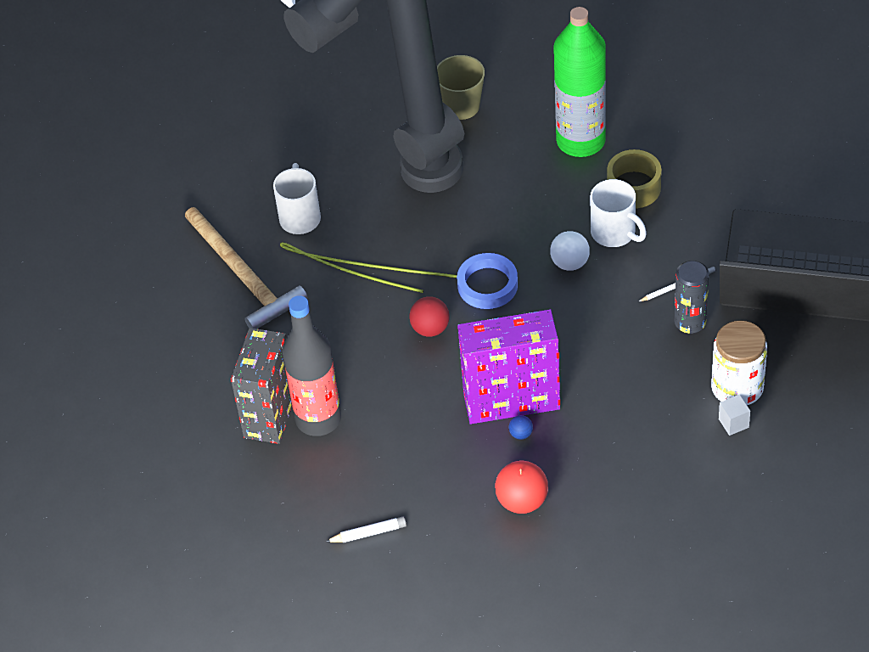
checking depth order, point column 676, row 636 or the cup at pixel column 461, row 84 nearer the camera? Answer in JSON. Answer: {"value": "point column 676, row 636"}
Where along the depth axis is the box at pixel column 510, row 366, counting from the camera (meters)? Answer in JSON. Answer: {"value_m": 3.61}
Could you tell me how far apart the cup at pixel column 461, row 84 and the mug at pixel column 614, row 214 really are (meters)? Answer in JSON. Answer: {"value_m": 0.46}
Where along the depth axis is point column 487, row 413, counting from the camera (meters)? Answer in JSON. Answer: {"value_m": 3.70}
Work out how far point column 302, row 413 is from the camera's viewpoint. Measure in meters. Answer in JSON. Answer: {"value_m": 3.68}
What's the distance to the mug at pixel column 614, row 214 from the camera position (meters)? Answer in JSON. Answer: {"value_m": 3.85}
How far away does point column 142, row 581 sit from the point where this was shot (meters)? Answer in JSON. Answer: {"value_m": 3.57}
